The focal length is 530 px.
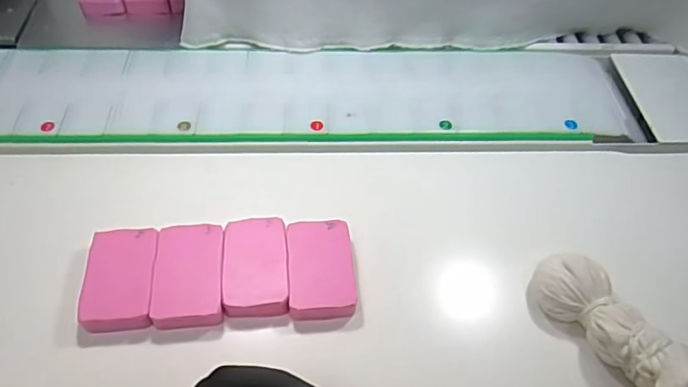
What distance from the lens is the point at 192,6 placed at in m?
0.50

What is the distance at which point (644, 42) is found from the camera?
1.927 ft

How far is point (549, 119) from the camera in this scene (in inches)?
19.25

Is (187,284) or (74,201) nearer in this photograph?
(187,284)

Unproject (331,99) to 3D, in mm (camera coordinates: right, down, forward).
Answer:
(-12, -86, 489)

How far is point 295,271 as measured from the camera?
369 millimetres

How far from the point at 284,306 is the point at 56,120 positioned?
0.27 metres

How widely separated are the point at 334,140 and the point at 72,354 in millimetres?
256

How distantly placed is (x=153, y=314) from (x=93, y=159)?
166 millimetres

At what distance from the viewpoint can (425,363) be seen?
2.705 feet

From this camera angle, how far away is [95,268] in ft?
1.20

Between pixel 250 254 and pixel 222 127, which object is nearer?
pixel 250 254

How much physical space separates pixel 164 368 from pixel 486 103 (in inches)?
13.80

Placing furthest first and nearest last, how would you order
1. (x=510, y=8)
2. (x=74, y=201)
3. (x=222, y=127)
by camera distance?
(x=510, y=8) > (x=222, y=127) > (x=74, y=201)

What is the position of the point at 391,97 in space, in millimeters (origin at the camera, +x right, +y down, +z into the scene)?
(44, -90, 497)

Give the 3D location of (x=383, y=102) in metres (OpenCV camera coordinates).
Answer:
(0.037, -0.084, 0.491)

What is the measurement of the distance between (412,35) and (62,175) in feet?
1.14

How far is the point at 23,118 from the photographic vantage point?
0.46m

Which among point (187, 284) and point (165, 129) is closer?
point (187, 284)

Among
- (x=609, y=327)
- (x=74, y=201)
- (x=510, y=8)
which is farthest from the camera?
(x=510, y=8)

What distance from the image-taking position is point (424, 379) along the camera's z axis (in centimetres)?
81.9

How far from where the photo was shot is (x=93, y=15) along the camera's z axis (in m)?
0.57

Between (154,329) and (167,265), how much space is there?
1.71 inches
